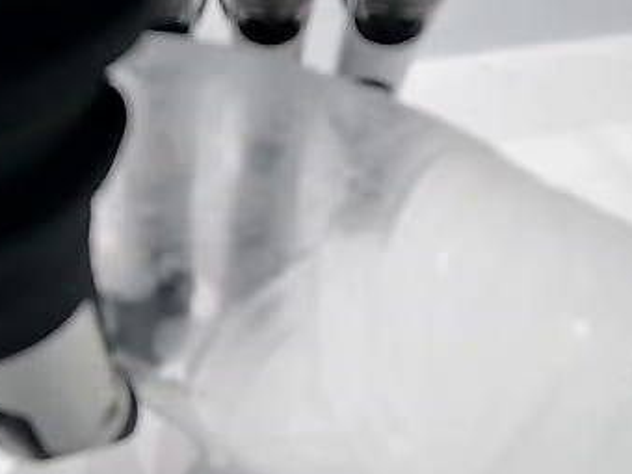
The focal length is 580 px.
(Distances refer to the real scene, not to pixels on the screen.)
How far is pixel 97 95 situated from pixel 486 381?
0.074 metres

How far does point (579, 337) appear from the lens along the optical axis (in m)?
0.103

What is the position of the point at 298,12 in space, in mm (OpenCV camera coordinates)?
(-4, -46, 131)

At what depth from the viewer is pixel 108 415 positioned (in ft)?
0.257

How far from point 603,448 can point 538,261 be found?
3.3 cm

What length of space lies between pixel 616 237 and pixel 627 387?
3.4cm

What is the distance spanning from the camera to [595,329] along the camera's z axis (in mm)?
104

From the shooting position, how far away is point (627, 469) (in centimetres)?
10.8

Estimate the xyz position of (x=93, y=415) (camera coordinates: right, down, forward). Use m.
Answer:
(-0.030, 0.025, 0.075)

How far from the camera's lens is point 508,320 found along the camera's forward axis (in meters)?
0.101

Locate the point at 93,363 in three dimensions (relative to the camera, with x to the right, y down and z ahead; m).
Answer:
(-0.029, 0.016, 0.073)

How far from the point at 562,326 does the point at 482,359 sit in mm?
14

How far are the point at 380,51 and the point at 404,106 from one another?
0.028 meters

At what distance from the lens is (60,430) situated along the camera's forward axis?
0.072 meters

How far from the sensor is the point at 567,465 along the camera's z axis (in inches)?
4.15

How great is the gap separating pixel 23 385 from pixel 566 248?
0.095 m

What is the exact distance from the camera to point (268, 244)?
0.095 m

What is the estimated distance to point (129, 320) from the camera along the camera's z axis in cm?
9.9
